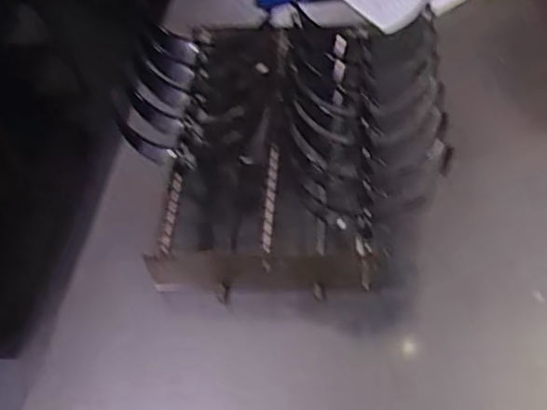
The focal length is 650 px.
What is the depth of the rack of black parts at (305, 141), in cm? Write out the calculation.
Edges: (118, 120), (447, 120)
Physical size ~ 33.5 cm
Apparent size = 447 - 118 = 329 px
Depth = focal length * physical size / apparent size = 650 * 33.5 / 329 = 66.2 cm
